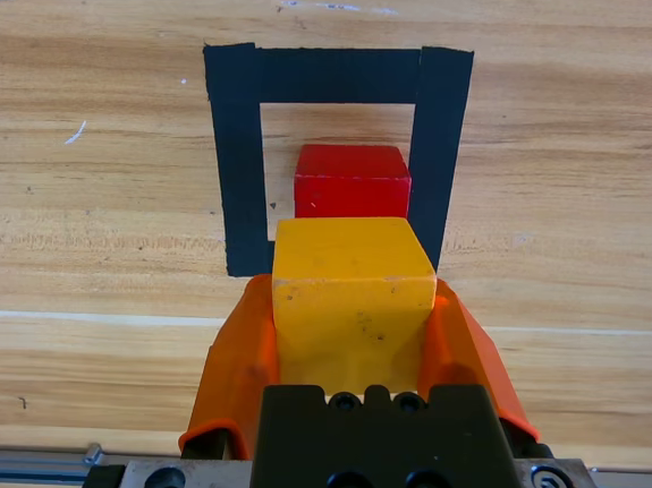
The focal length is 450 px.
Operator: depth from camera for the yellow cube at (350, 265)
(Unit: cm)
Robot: 11.7 cm, roughly.
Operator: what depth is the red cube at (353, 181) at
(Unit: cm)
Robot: Roughly 15.3 cm from the viewpoint.
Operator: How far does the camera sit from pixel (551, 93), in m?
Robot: Close to 0.175 m.
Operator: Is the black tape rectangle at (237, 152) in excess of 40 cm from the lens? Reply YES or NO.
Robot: NO
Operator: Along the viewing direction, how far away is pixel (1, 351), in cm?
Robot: It's about 24.8 cm away.
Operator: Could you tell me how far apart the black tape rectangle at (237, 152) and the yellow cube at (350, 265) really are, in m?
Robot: Close to 0.096 m.
